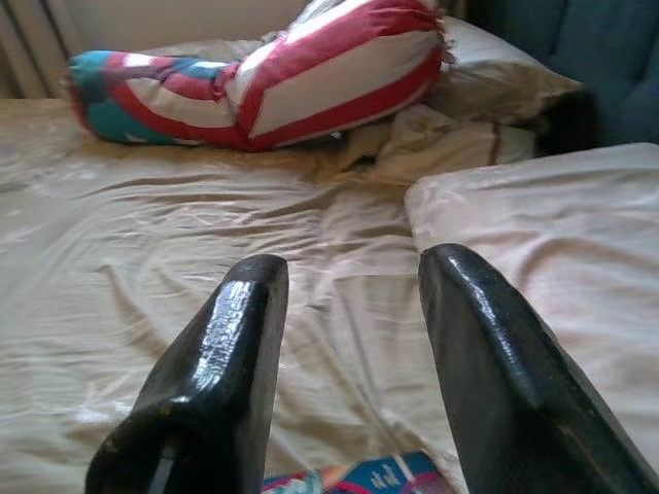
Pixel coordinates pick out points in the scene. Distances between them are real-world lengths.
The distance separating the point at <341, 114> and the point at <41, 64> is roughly 109.3 cm.
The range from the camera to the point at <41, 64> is 126.2 cm.
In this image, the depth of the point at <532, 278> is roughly 37.6 cm.
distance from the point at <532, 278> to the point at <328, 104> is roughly 49.7 cm
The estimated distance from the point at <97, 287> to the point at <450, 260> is 56.2 cm.
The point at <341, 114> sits 74.7 cm from the camera.
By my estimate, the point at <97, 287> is 53.9 cm from the camera.
